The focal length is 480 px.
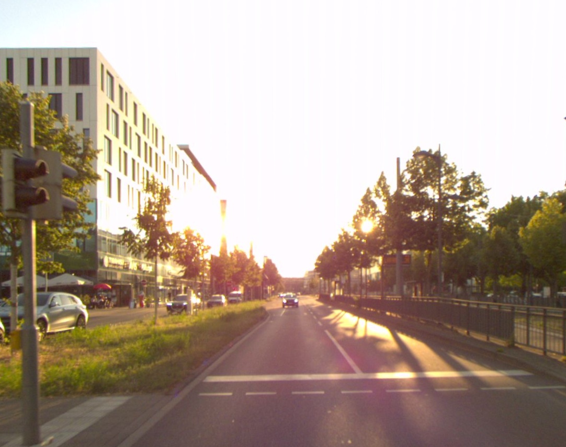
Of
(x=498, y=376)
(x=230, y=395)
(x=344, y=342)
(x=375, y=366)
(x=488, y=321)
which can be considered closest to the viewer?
(x=230, y=395)

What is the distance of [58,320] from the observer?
625 inches

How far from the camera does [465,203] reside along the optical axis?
1959 centimetres

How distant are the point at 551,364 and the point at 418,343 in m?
5.34

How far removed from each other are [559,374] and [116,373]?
831 centimetres

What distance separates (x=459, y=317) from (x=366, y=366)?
5402mm

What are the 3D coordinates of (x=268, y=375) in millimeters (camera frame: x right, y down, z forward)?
(-273, 3049, 9186)

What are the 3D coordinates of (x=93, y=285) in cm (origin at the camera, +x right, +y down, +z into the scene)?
(-1972, 672, 5022)

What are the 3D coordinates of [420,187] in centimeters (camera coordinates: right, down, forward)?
(582, -138, 2020)

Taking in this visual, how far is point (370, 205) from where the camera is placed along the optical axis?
99.1 feet

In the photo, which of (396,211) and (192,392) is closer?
(192,392)

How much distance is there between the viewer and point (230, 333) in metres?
16.6

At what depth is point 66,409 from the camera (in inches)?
264

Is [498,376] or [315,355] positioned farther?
[315,355]

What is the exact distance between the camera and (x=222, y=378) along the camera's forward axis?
9.03 m

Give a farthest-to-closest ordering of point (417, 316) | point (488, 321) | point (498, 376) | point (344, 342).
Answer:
point (417, 316)
point (344, 342)
point (488, 321)
point (498, 376)

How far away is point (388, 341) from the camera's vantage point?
1447cm

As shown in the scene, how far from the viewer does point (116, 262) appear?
50.4 meters

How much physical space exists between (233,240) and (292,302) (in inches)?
357

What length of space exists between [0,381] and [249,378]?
4.12 meters

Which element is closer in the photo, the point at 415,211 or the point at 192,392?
the point at 192,392

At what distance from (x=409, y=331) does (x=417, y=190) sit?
244 inches

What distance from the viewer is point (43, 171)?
5189 mm
